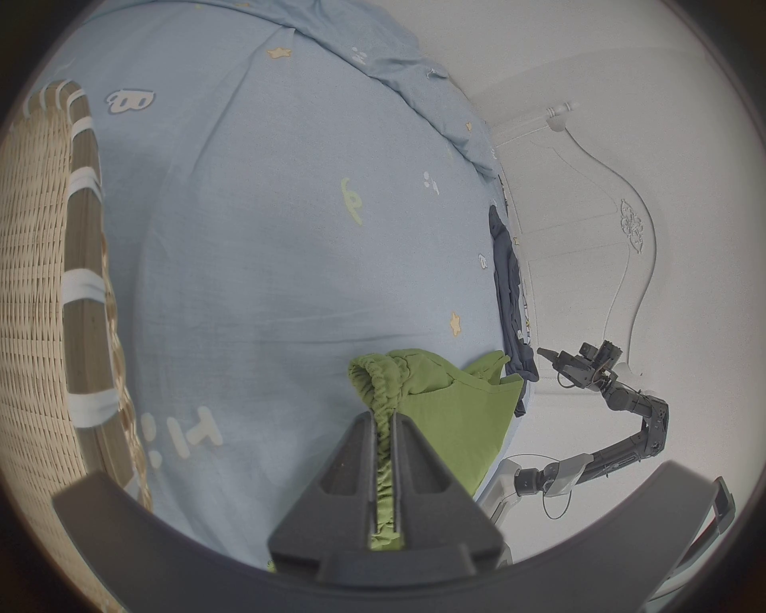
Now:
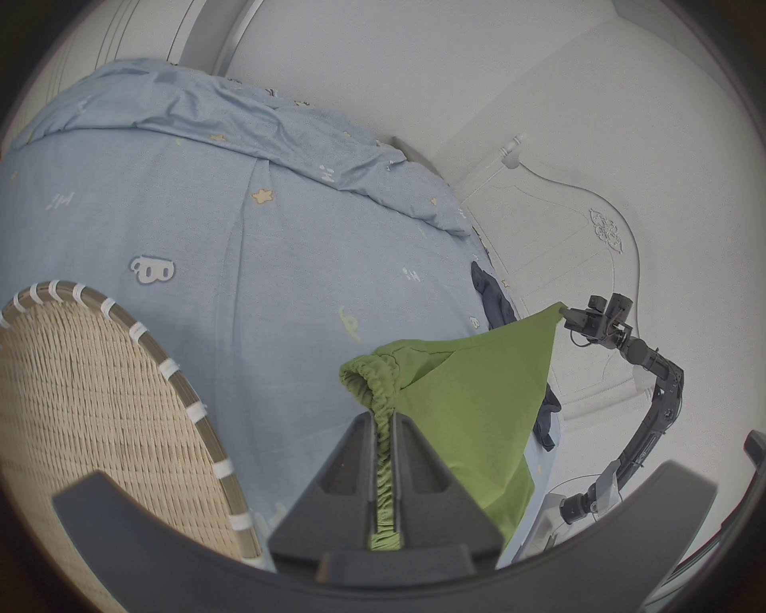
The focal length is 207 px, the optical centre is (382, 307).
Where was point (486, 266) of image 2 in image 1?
[503, 216]
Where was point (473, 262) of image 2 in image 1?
[492, 206]
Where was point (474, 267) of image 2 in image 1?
[492, 210]
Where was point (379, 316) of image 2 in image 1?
[387, 205]
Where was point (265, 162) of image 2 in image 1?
[290, 29]
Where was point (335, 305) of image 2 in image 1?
[338, 172]
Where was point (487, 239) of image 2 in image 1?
[509, 192]
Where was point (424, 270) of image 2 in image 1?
[444, 186]
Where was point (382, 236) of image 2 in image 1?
[407, 133]
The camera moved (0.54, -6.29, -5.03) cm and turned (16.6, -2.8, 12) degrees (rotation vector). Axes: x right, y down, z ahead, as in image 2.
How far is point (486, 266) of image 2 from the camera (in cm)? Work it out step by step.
In image 1: (503, 216)
Lens distortion: too large to triangulate
Estimated depth ~ 84.8 cm
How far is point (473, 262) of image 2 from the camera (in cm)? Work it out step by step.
In image 1: (492, 206)
Lens distortion: too large to triangulate
Estimated depth ~ 73.4 cm
